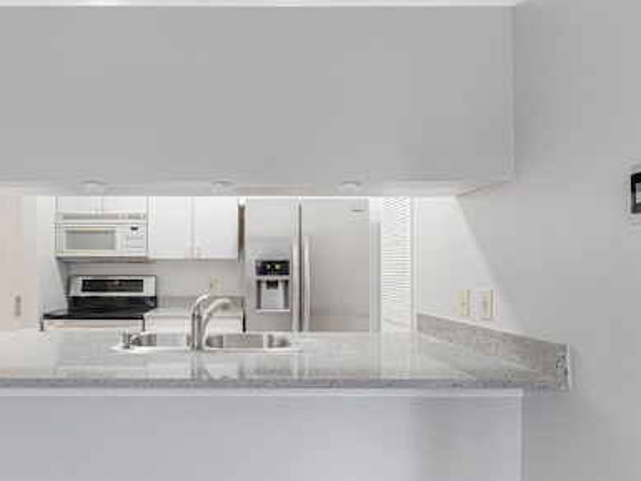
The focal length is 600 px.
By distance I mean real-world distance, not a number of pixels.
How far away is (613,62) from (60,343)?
2.13 meters

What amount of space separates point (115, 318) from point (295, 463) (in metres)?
2.44

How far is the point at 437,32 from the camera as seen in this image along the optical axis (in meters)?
2.15

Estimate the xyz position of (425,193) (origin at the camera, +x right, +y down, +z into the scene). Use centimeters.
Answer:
(41, -18, 249)

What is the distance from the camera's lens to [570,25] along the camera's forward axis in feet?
6.07

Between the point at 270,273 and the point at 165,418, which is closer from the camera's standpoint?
the point at 165,418

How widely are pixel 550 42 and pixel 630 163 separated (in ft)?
1.84

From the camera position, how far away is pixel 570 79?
185cm

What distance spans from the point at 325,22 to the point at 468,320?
1227mm

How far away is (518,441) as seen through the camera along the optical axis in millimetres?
2175

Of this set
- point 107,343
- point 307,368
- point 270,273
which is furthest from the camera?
point 270,273

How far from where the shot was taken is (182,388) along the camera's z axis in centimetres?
170

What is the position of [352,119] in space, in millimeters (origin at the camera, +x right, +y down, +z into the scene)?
(100, -414, 2104)

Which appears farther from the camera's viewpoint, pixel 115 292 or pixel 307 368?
pixel 115 292

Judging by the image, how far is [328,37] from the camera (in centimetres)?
210

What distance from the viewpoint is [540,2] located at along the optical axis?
202 centimetres

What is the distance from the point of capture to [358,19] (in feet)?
6.93

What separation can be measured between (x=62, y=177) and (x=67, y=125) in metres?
0.18

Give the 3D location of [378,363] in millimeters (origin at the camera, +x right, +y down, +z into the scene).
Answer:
(189, 416, 2030)

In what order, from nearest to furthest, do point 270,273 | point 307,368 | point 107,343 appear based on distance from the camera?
point 307,368 → point 107,343 → point 270,273

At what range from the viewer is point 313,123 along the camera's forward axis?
208cm

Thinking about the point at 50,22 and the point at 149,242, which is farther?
the point at 149,242

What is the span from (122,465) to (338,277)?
2351 millimetres
